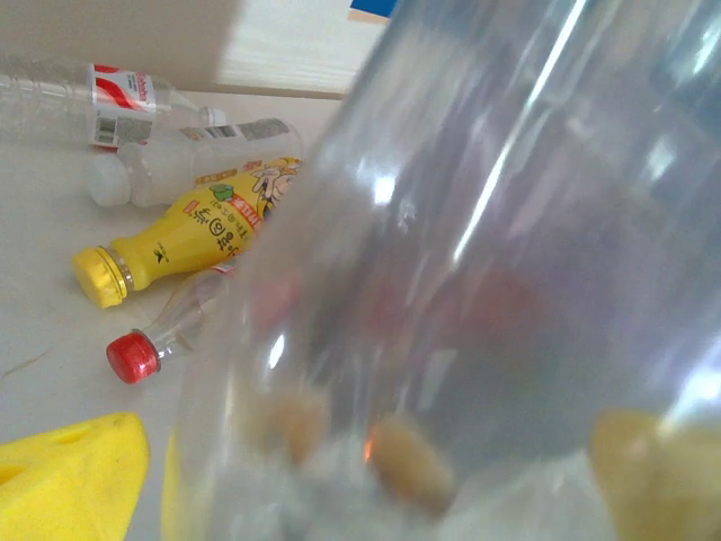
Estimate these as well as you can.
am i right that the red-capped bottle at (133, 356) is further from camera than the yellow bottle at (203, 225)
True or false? False
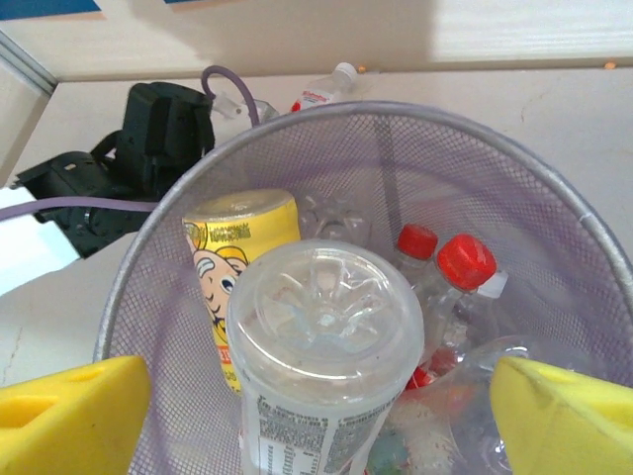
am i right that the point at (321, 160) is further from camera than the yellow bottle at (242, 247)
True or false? True
